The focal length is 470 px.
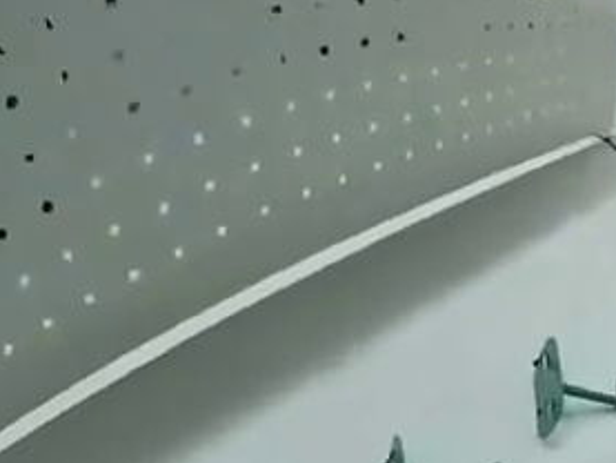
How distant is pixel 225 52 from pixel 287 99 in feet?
0.141

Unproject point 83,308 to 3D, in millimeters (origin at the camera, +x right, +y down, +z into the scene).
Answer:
(-115, 33, 218)

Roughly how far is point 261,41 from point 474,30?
151mm

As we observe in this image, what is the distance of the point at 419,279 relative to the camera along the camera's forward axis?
0.259m

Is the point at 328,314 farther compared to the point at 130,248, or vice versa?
the point at 328,314

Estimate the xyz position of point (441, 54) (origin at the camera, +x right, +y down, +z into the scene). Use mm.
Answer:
(79, -116, 278)

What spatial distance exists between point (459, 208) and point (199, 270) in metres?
0.186

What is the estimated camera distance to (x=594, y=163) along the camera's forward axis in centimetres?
36.9

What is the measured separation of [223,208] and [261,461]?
0.127m

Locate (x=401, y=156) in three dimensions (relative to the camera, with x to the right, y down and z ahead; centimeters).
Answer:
(5.8, -4.8, 29.4)

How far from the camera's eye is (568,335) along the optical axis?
197mm

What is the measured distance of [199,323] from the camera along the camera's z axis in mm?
262

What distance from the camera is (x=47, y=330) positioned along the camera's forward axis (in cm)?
20.9

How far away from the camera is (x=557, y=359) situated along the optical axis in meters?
0.159

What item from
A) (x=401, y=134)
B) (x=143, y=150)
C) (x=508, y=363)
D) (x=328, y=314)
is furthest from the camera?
(x=401, y=134)

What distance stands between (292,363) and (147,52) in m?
0.162

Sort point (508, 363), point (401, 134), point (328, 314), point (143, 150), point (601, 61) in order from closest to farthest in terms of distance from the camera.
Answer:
point (508, 363) < point (143, 150) < point (328, 314) < point (401, 134) < point (601, 61)

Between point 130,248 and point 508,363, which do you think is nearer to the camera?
point 508,363

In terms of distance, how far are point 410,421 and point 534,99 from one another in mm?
287

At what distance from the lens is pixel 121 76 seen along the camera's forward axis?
0.635ft

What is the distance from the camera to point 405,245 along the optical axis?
11.50 inches

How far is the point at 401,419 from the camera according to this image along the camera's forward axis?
0.177 meters

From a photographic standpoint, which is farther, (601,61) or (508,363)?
(601,61)
